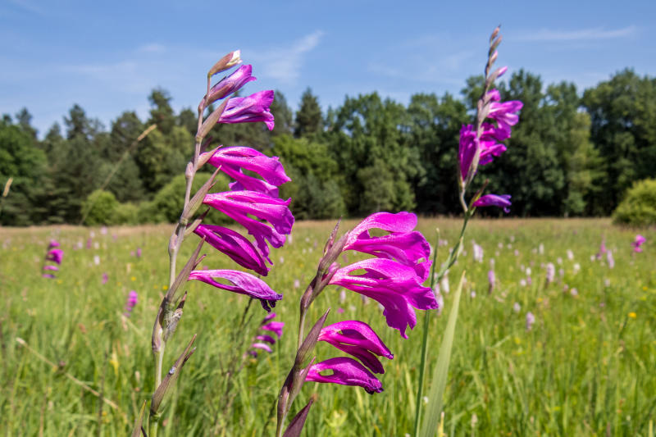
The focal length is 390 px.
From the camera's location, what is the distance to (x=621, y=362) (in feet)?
8.39

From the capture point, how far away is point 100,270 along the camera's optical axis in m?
5.61

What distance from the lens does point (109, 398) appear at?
1917 mm

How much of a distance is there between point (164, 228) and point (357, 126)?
3224cm

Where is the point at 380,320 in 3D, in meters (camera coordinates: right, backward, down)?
(0.38, -2.79, 0.74)

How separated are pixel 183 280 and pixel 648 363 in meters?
3.14

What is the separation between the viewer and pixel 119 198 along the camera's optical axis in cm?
4209

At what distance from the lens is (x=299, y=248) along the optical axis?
786cm

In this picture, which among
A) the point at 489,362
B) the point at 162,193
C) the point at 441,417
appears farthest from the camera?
the point at 162,193

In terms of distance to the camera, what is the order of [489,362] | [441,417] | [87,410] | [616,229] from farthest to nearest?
1. [616,229]
2. [489,362]
3. [87,410]
4. [441,417]

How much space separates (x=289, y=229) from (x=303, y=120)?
56915 millimetres

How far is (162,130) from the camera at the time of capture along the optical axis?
50.0 meters

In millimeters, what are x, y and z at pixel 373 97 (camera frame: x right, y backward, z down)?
(5059, -43125, -13401)

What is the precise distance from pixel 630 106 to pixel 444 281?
51532 millimetres

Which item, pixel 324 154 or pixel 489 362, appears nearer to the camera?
pixel 489 362

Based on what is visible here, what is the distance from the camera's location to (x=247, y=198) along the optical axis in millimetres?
659

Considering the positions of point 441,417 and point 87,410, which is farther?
point 87,410

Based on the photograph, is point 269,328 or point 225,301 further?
point 225,301

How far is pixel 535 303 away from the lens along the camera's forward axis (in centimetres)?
386

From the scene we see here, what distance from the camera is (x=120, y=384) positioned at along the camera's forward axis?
82.5 inches

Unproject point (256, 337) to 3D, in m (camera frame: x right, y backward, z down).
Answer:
(-0.40, -2.16, 0.66)

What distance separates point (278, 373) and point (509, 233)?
1126 centimetres

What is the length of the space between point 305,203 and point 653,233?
27.6m
